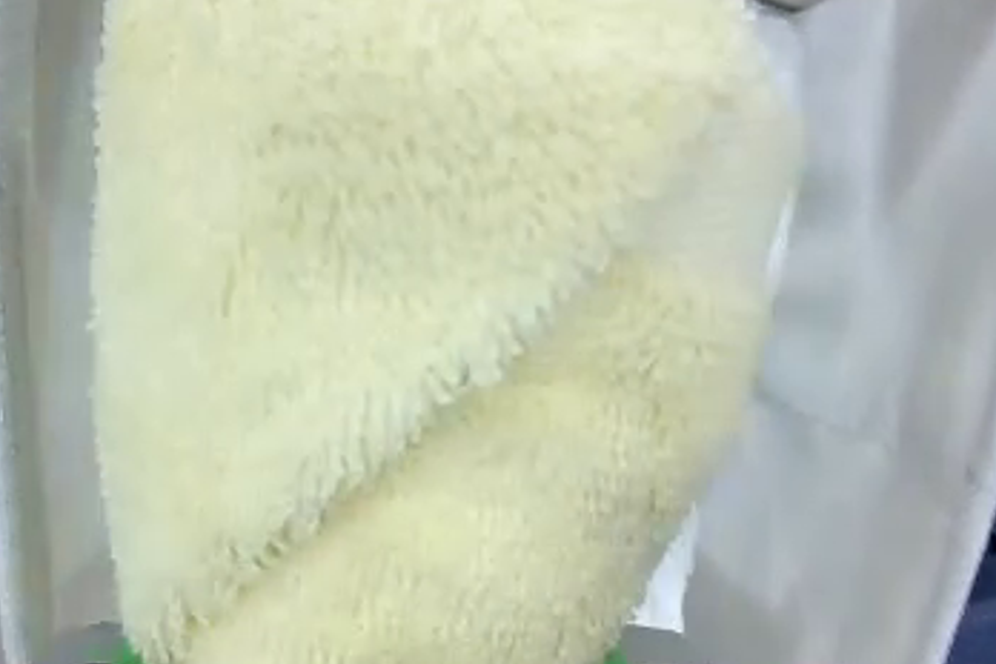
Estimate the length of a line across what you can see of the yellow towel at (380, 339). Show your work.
Actual size: about 7.2 cm
Edge pixels: (91, 325), (760, 359)
Size in the image = sqrt((760 - 91)^2 + (359 - 325)^2) = 670 px
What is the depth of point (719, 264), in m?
0.100
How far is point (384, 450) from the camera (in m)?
0.097
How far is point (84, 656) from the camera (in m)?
0.111
